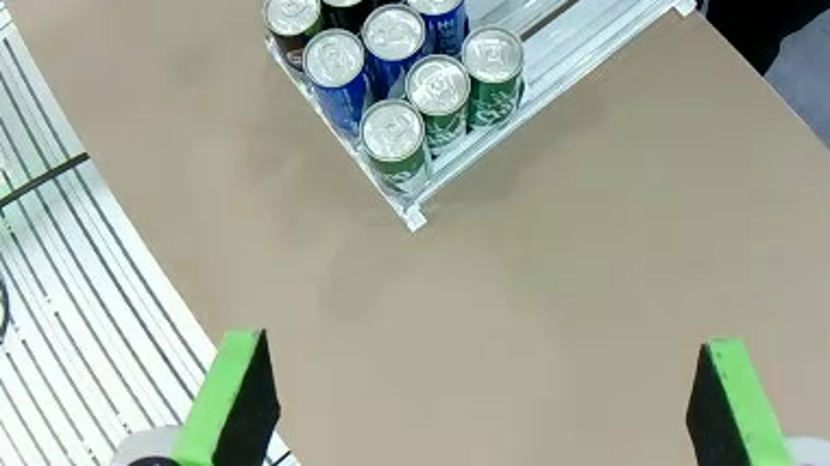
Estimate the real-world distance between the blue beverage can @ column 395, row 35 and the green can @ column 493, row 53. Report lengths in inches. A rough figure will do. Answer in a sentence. distance from the blue beverage can @ column 395, row 35 to the green can @ column 493, row 53 is roughly 3 inches
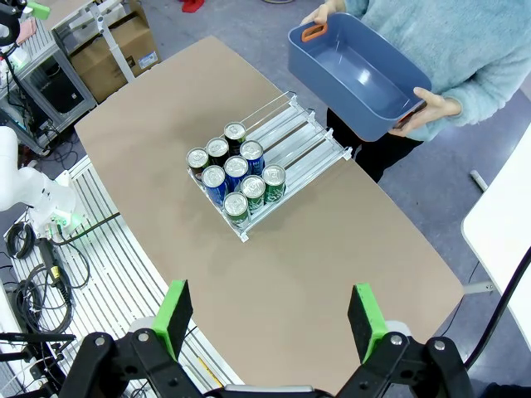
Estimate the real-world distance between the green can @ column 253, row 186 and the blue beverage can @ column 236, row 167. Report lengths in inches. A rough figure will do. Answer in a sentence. distance from the green can @ column 253, row 186 to the blue beverage can @ column 236, row 167 is roughly 2 inches
